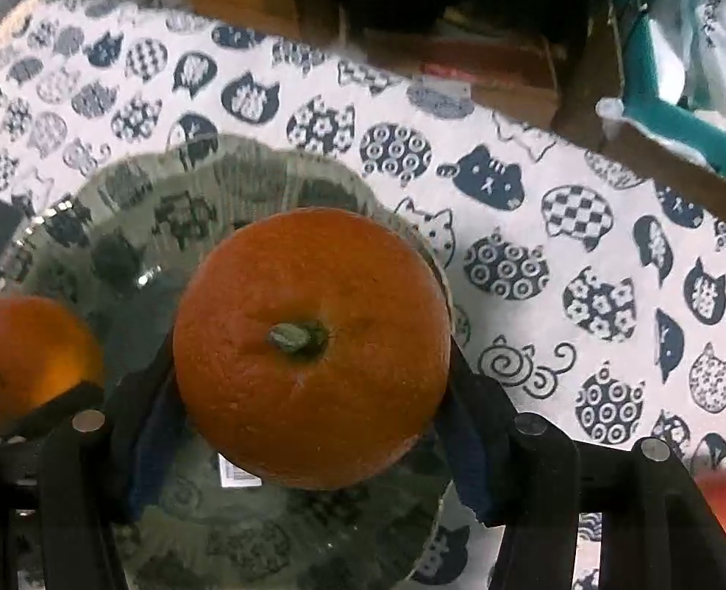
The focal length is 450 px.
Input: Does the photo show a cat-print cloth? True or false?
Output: True.
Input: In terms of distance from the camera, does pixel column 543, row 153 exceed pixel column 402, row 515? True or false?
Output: True.
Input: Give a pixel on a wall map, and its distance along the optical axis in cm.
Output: I don't see a wall map.
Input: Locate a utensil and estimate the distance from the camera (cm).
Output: This image doesn't seem to have a utensil in it.
